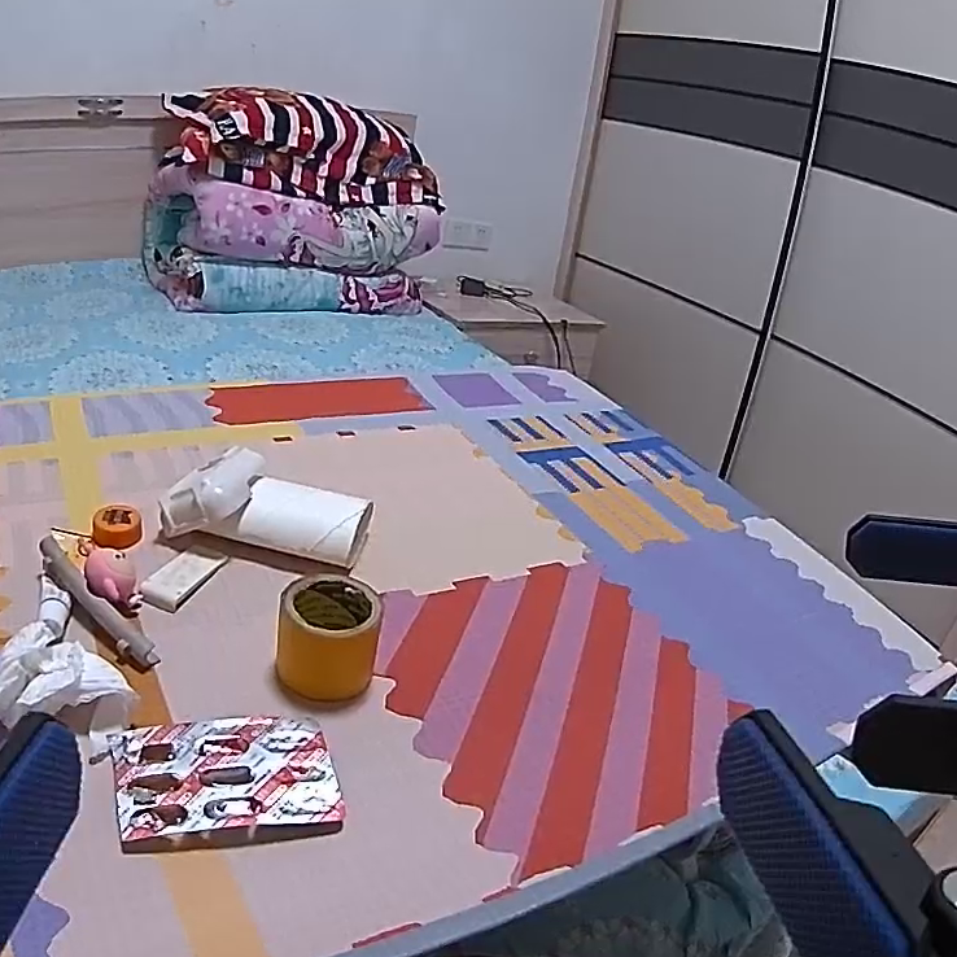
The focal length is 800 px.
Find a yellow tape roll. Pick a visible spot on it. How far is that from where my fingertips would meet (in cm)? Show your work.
Where the fingertips would meet: at (402, 710), depth: about 13.1 cm
Yellow tape roll: at (327, 637), depth: about 34.4 cm
Ahead = object depth - fingertip depth = 34.4 - 13.1 = 21.3 cm
Right of the fingertips: about -3.3 cm
Down from the fingertips: about 2.4 cm
Straight-line distance = sqrt(ahead^2 + right^2 + down^2) = sqrt(21.3^2 + (-3.3)^2 + 2.4^2) = 21.7 cm
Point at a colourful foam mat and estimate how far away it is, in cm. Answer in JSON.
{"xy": [512, 680], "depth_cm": 39.2}
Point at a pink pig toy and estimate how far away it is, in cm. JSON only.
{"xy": [110, 578], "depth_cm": 37.5}
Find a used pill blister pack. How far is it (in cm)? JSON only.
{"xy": [230, 779], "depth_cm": 29.9}
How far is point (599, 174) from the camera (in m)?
2.410
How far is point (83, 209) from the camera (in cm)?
185.6
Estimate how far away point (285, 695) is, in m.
0.360
